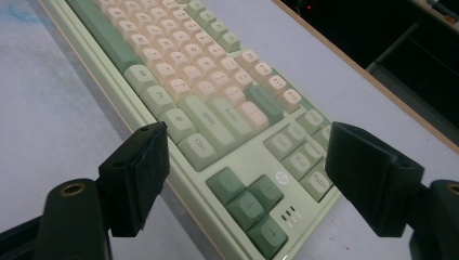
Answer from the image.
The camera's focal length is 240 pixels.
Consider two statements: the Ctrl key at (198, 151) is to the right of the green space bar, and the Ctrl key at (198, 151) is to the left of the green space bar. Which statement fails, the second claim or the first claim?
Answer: the second claim
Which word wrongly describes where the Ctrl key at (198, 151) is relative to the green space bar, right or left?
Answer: left
